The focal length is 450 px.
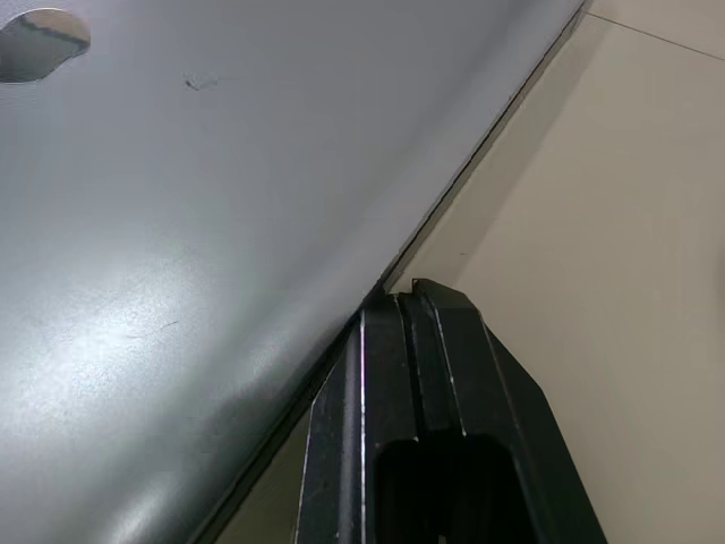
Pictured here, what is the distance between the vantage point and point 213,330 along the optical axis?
0.08 m

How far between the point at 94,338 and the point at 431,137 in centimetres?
8.1

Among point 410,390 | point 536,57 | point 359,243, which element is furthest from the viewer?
point 536,57

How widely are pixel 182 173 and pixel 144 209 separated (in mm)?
12

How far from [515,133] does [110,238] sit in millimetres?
107

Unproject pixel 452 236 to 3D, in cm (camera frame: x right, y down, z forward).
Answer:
(2.2, -0.8, 11.0)

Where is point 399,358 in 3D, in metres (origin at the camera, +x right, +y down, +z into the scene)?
(0.005, 0.013, 0.065)

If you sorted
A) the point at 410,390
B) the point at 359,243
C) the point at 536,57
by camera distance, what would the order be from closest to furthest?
the point at 410,390 → the point at 359,243 → the point at 536,57

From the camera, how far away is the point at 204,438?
0.235ft

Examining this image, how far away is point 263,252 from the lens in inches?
3.64

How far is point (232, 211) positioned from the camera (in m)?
0.10

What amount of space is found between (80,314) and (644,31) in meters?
0.18

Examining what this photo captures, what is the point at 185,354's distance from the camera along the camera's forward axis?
3.24 inches

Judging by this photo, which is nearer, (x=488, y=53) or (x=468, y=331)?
(x=468, y=331)

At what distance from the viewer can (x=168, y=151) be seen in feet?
0.34

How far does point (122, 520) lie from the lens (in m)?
0.07

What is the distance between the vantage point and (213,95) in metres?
0.11

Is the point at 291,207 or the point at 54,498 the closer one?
the point at 54,498

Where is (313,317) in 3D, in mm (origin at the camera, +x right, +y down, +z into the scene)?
(-9, 9, 79)

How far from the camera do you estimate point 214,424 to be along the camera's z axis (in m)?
0.07

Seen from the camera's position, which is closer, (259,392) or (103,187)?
(259,392)

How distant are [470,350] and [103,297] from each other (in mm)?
70

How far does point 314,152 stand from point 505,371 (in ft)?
0.22
